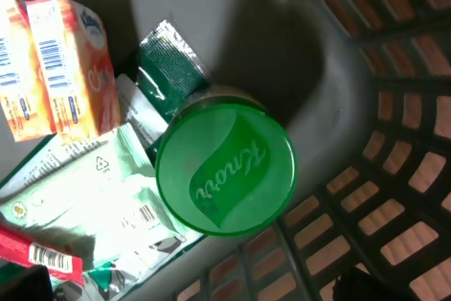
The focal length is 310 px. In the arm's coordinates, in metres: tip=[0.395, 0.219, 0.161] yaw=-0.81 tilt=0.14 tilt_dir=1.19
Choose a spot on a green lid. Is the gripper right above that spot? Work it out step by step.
Green lid: pixel (225, 158)
Where the gripper would land: (195, 204)
Offset right in the picture ≈ 0.014 m
Offset up in the picture ≈ 0.023 m
Picture right, in the arm's axes = (cos(yaw), sin(yaw)) = (cos(-0.81), sin(-0.81)) = (0.689, -0.724)
Picture up, in the arm's axes = (-sin(yaw), cos(yaw)) = (0.724, 0.689)
Move = offset right × picture right + offset up × picture up = 0.014 × (0.689, -0.724) + 0.023 × (0.724, 0.689) = (0.026, 0.006) m
New position = tip + move = (0.395, 0.219) + (0.026, 0.006) = (0.421, 0.225) m
Length of the move = √(0.026² + 0.006²) = 0.027 m
Lined up (within 0.02 m)? 0.027 ≥ 0.02, so no
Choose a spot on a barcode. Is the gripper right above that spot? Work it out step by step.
Barcode: pixel (45, 257)
Where the gripper would land: (195, 204)
Offset right in the picture ≈ -0.106 m
Offset up in the picture ≈ -0.065 m
Picture right, in the arm's axes = (cos(yaw), sin(yaw)) = (cos(-0.81), sin(-0.81)) = (0.689, -0.724)
Picture up, in the arm's axes = (-sin(yaw), cos(yaw)) = (0.724, 0.689)
Move = offset right × picture right + offset up × picture up = -0.106 × (0.689, -0.724) + (-0.065) × (0.724, 0.689) = (-0.120, 0.032) m
New position = tip + move = (0.395, 0.219) + (-0.120, 0.032) = (0.275, 0.251) m
Length of the move = √((-0.120)² + 0.032²) = 0.124 m
Lined up (within 0.02 m)? 0.124 ≥ 0.02, so no
